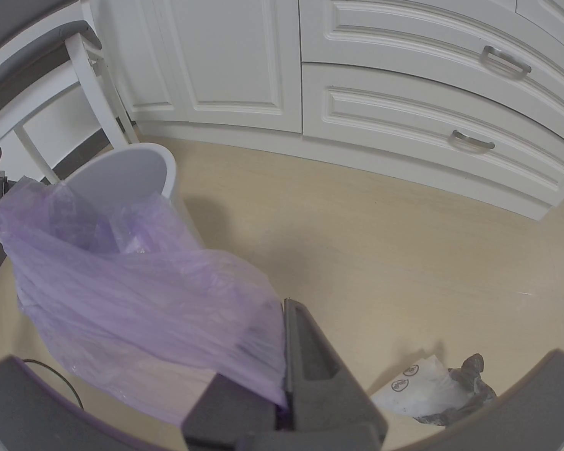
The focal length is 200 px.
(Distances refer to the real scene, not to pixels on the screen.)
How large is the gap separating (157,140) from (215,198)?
512 millimetres

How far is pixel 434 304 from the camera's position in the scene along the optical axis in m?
0.29

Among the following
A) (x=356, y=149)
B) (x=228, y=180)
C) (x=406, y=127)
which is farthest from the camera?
(x=228, y=180)

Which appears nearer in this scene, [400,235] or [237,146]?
[400,235]

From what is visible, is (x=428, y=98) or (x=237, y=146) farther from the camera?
(x=237, y=146)

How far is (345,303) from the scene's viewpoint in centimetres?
31.6

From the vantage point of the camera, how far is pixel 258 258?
0.38 meters

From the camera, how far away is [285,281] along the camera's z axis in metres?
0.35

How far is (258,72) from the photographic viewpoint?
0.38 meters

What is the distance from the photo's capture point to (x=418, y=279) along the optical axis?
323 mm

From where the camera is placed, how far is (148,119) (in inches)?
25.01

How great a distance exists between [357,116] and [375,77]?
0.310 feet

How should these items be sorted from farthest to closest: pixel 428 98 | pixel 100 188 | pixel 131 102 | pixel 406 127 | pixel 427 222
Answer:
pixel 131 102 → pixel 427 222 → pixel 406 127 → pixel 428 98 → pixel 100 188

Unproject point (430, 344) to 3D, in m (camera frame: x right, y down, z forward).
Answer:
(0.240, 0.202, 0.255)

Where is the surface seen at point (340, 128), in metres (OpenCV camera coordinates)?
(0.141, -0.224, 0.421)

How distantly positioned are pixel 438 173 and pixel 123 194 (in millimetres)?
663

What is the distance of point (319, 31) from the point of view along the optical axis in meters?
0.26

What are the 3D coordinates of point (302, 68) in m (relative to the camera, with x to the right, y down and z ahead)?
(0.045, -0.325, 0.337)

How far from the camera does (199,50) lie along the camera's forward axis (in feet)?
1.19

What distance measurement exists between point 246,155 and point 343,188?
0.31 m

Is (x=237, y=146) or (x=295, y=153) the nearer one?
(x=295, y=153)

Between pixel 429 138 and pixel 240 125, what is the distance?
492mm

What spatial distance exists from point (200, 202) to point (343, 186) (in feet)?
1.18
